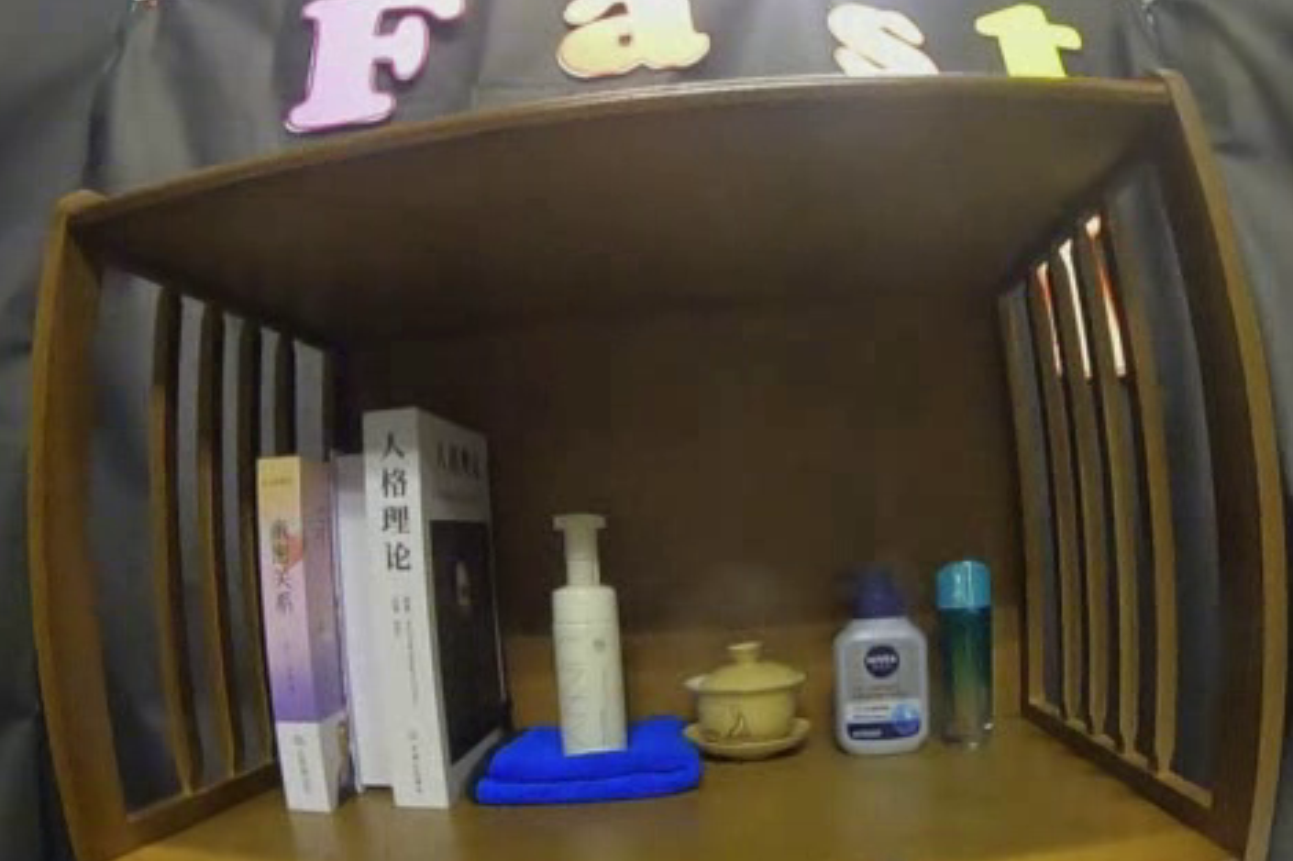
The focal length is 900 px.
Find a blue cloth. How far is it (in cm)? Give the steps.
Position in the image: (537, 774)
Edges: (486, 771), (697, 755)
Apparent size = √((697 − 486)² + (771 − 755)²) = 212 px
Real size ≈ 12.5 cm
Distance from the camera = focal length × real size / apparent size = 900 × 12.5 / 212 = 53.1 cm
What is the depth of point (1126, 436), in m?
0.444
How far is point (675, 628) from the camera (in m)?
0.664
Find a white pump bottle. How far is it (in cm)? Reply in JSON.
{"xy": [587, 609], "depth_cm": 56.7}
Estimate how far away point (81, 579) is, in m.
0.360
